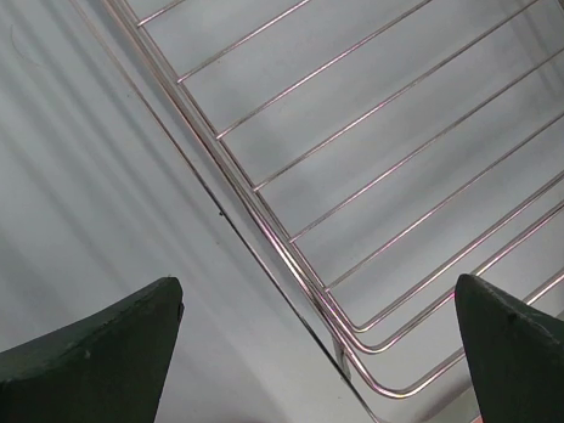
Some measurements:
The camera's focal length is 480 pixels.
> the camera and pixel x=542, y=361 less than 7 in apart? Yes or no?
yes
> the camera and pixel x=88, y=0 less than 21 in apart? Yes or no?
yes
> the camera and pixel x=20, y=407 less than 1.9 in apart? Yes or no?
no
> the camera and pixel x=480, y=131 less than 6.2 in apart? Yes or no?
no
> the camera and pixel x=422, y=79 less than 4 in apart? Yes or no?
no
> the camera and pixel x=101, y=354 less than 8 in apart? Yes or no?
yes
